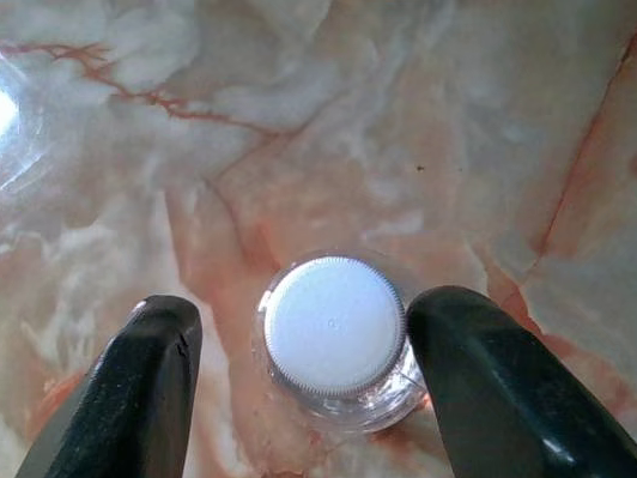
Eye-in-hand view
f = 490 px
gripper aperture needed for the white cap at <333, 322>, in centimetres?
Looks like 2.7cm.
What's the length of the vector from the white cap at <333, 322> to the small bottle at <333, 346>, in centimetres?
I get 0.5cm.
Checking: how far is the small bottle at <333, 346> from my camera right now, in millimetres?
It's roughly 94mm from the lens.
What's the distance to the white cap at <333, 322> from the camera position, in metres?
It's roughly 0.095m from the lens.
